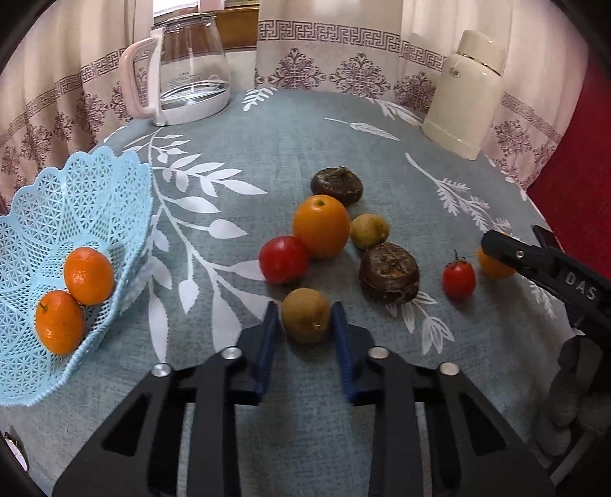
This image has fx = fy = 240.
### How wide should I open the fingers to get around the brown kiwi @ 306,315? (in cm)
Roughly 2.4 cm.

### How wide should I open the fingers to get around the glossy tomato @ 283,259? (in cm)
Roughly 2.9 cm.

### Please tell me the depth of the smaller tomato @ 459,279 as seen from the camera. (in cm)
Roughly 13.0 cm.

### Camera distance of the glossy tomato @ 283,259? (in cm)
Roughly 12.7 cm.

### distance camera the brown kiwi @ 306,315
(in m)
Roughly 0.109 m.

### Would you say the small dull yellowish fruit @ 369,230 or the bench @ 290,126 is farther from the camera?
The bench.

